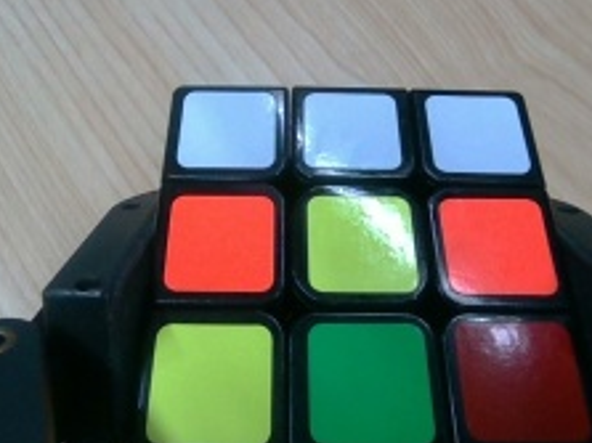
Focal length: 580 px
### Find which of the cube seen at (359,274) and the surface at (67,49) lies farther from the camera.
the surface at (67,49)

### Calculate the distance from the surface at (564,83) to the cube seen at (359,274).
134 millimeters

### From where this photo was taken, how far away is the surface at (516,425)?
69 millimeters

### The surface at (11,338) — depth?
66 millimeters

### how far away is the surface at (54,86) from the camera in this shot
164 millimeters

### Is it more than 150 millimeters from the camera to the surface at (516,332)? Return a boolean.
false

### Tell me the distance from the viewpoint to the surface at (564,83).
179 millimeters

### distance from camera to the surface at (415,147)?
89 millimeters

